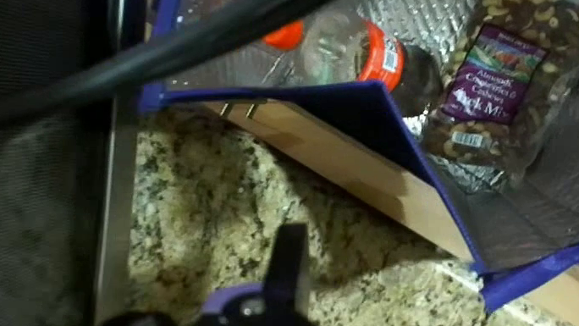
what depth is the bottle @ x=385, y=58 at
Approximately 52.5 centimeters.

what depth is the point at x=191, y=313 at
Approximately 51.5 centimeters.

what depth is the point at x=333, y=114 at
Approximately 43.3 centimeters.

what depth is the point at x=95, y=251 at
Approximately 45.9 centimeters.

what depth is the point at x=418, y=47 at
Approximately 60.3 centimeters.

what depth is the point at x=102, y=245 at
Approximately 46.5 centimeters.

